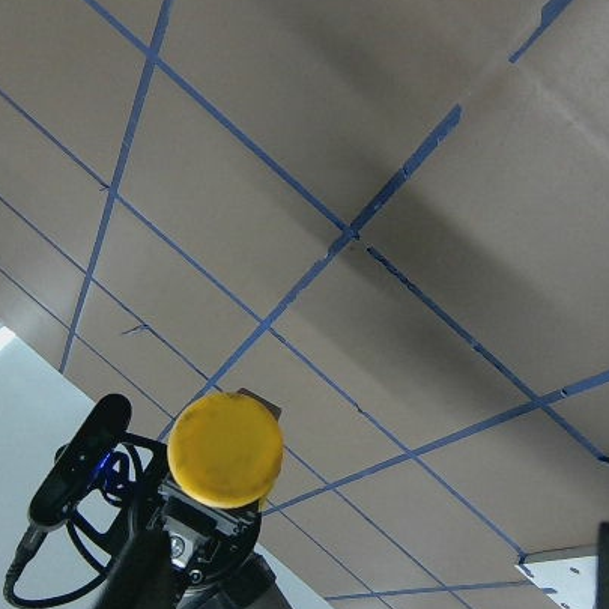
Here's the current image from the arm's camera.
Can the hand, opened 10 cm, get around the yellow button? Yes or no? Yes
